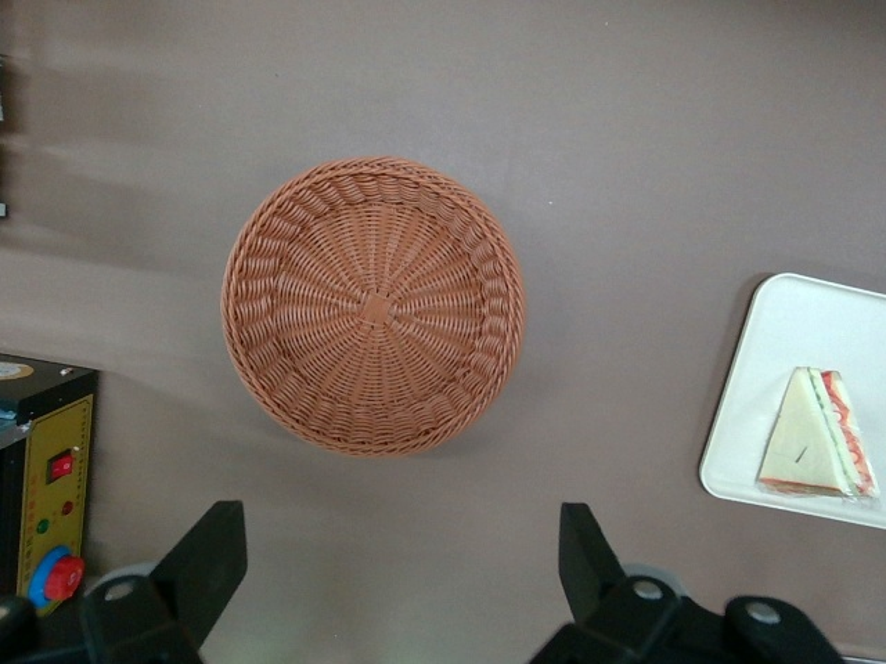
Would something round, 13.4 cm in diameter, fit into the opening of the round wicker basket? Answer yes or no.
yes
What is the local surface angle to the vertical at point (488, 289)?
38°
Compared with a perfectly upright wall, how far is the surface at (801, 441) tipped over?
2°
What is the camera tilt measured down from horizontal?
80°
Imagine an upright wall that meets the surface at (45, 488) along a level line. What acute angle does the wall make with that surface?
1°
